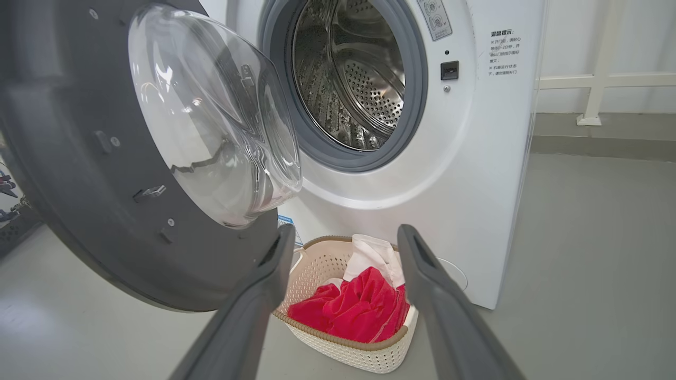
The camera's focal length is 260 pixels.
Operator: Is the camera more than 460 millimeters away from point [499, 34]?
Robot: No.
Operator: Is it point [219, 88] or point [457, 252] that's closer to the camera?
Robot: Point [219, 88].
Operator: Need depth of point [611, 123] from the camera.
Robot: 869 millimeters.
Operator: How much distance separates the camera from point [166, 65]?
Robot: 235 millimeters.
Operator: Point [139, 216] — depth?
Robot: 191 millimeters.
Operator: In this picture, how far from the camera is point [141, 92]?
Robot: 208 millimeters.
